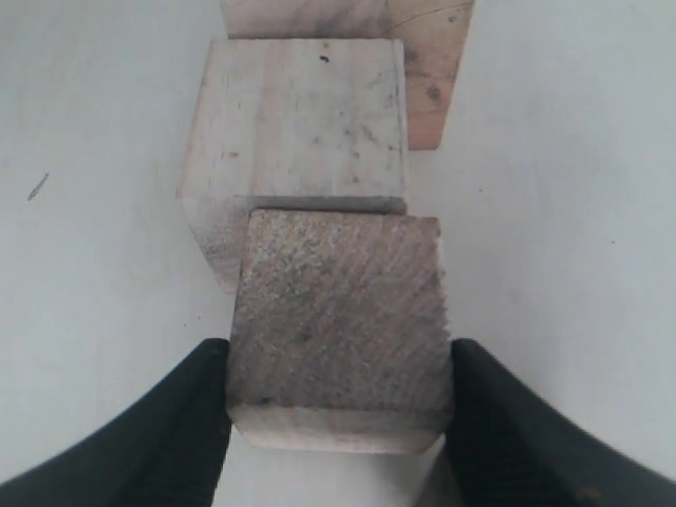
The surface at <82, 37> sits 10.4 inches from the camera.
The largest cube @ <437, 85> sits 7.4 inches from the camera.
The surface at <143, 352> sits 7.0 inches from the camera.
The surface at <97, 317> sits 7.3 inches from the camera.
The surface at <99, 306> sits 7.4 inches from the camera.
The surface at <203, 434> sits 3.7 inches from the camera.
